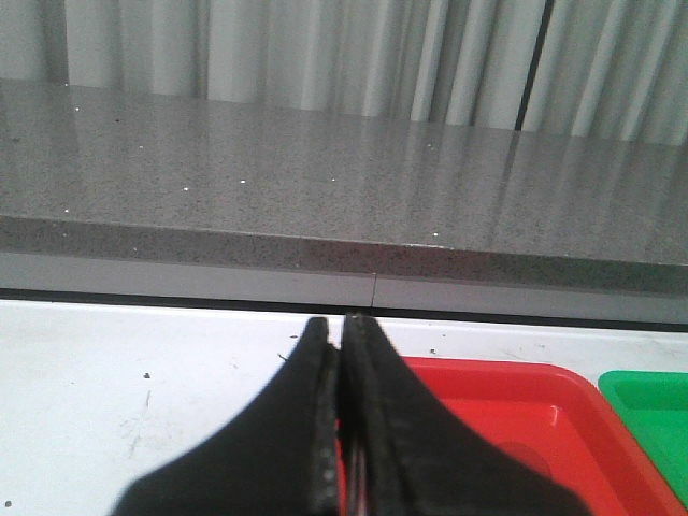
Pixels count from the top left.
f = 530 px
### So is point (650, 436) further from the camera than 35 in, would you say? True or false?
False.

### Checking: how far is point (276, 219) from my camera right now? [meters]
~0.589 m.

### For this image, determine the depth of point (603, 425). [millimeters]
~437 mm.

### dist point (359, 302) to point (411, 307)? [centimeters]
~6.1 cm.

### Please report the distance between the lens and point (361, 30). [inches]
~43.4 in.

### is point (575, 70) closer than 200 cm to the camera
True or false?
True.

